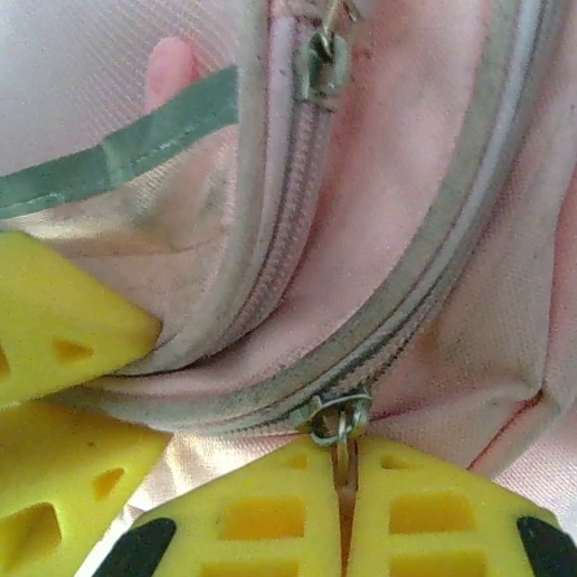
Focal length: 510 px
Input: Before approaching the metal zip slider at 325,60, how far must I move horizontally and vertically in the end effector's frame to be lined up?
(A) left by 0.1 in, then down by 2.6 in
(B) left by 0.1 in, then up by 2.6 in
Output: (B) left by 0.1 in, then up by 2.6 in
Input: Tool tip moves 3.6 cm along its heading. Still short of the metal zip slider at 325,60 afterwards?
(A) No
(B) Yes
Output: (A) No
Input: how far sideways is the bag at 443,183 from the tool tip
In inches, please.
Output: Right by 0.6 in
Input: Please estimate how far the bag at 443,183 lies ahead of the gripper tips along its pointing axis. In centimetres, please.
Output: 0.9 cm
